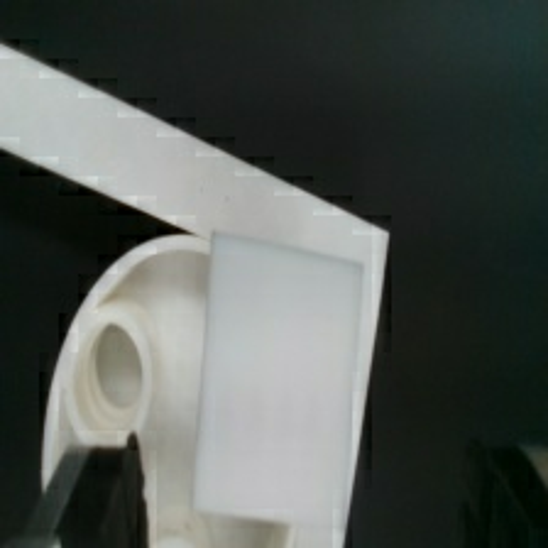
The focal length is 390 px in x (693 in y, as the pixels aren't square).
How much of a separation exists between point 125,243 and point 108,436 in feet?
0.162

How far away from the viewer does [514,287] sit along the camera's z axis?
0.677ft

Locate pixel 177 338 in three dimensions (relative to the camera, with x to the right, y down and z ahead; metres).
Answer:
(-0.044, 0.017, 0.171)

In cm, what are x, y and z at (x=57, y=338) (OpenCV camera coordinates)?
(-9.7, 1.7, 17.1)

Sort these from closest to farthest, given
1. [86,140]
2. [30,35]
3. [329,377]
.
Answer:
1. [329,377]
2. [86,140]
3. [30,35]

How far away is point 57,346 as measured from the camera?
0.171m

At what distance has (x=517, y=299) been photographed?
0.679 ft

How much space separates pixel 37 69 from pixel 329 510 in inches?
5.14

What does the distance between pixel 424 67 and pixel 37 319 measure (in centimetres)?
19.2

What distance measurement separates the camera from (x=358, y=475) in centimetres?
19.7

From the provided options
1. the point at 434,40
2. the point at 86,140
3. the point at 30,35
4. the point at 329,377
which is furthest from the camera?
the point at 434,40

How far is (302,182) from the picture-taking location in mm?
186

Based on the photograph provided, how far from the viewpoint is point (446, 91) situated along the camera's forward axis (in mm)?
196

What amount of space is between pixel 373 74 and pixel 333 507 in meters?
0.135

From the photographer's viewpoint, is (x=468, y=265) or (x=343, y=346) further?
(x=468, y=265)

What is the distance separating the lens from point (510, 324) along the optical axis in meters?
0.207

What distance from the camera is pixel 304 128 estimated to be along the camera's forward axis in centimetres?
18.5

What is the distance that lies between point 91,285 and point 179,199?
0.179ft

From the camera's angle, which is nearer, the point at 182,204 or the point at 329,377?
the point at 329,377

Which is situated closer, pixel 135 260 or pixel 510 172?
pixel 135 260

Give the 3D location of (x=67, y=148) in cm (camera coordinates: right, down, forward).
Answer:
(-7.7, -2.5, 14.1)

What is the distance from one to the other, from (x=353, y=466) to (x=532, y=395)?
0.115 metres

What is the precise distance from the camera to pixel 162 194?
147 millimetres
